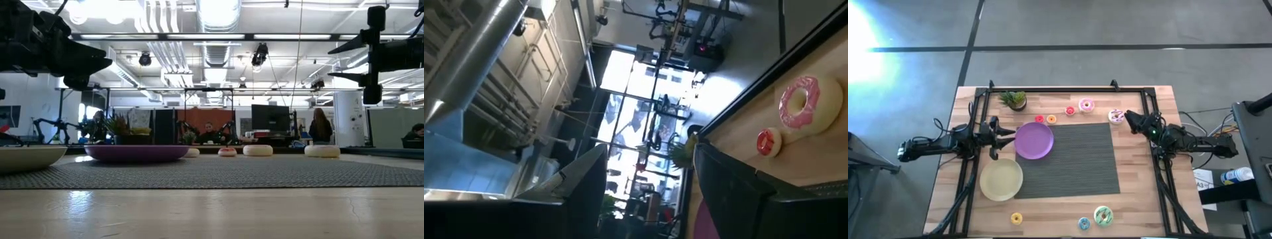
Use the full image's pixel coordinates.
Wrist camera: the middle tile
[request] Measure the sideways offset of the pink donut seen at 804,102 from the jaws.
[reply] 22 cm right.
